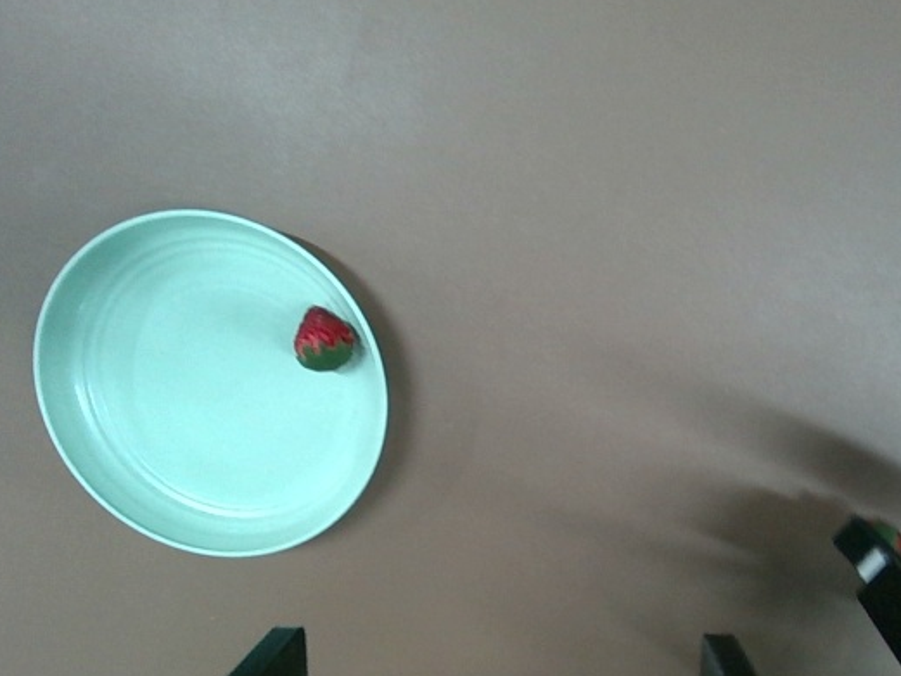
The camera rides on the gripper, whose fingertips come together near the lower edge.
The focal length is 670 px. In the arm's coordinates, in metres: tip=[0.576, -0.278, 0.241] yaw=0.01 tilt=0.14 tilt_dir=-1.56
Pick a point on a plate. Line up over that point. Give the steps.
Plate: pixel (127, 445)
Where the gripper would land: (529, 428)
Offset right in the picture ≈ -0.242 m
Offset up in the picture ≈ -0.006 m
Picture right, in the arm's axes = (cos(yaw), sin(yaw)) = (cos(0.01), sin(0.01)) = (1.000, 0.010)
Picture up, in the arm's axes = (-sin(yaw), cos(yaw)) = (-0.010, 1.000)
Move = offset right × picture right + offset up × picture up = -0.242 × (1.000, 0.010) + (-0.006) × (-0.010, 1.000) = (-0.242, -0.008) m
New position = tip + move = (0.576, -0.278) + (-0.242, -0.008) = (0.334, -0.286) m
Length of the move = √((-0.242)² + (-0.008)²) = 0.242 m
Lined up before the move (within 0.02 m)? 0.242 ≥ 0.02, so no
